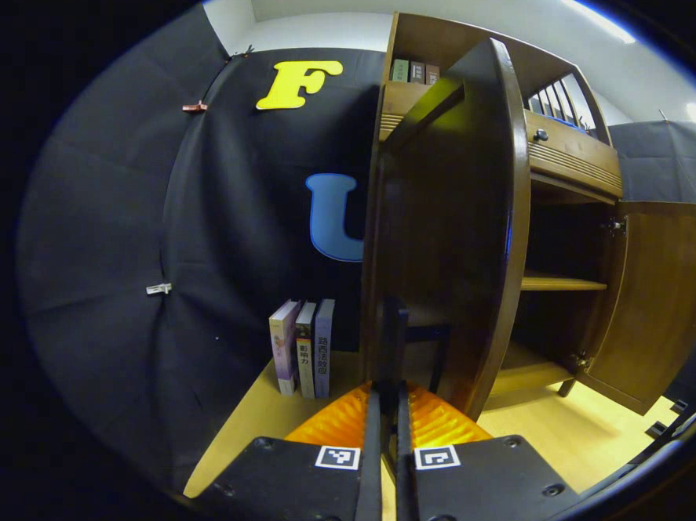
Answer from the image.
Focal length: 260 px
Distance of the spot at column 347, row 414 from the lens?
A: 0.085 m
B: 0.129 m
A
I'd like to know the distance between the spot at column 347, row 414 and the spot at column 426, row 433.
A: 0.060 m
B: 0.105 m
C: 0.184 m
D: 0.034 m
D
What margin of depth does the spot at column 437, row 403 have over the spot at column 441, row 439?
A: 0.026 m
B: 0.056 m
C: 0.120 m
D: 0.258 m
A
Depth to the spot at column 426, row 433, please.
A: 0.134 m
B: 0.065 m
B
